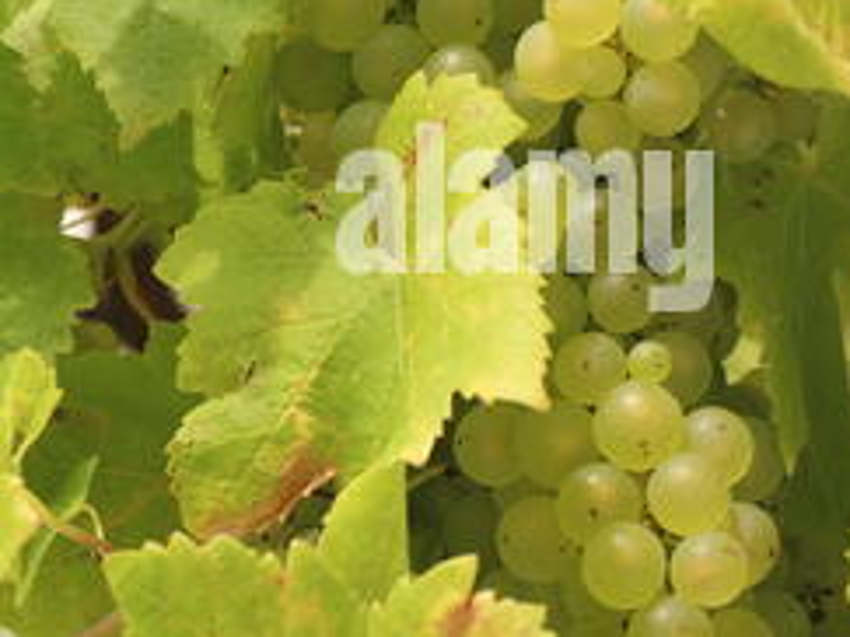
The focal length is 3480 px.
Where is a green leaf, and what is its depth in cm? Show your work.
Pixel: (337, 334)
Edge pixels: (180, 498), (519, 124)
Apparent span = sqrt((519 - 180)^2 + (498 - 124)^2) = 505 px
Physical span ≈ 8.7 cm
Depth = focal length * physical span / apparent span = 3480 * 8.7 / 505 = 60.0 cm
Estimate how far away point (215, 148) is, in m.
0.649
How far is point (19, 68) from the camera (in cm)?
64.8
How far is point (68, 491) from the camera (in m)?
0.627
